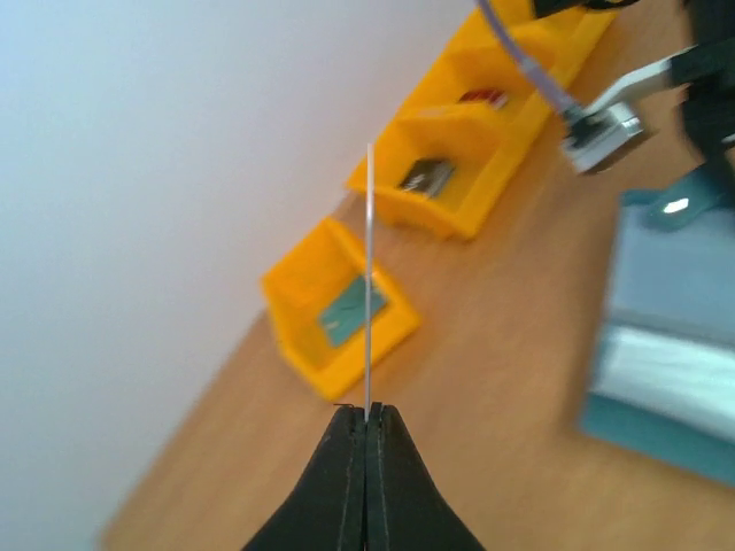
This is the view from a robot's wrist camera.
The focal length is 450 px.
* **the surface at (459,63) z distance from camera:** 0.587 m.
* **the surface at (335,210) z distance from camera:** 0.684 m.
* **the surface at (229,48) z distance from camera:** 0.542 m.
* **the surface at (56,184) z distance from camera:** 0.468 m.
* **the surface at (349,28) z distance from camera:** 0.634 m.
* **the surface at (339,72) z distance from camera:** 0.640 m.
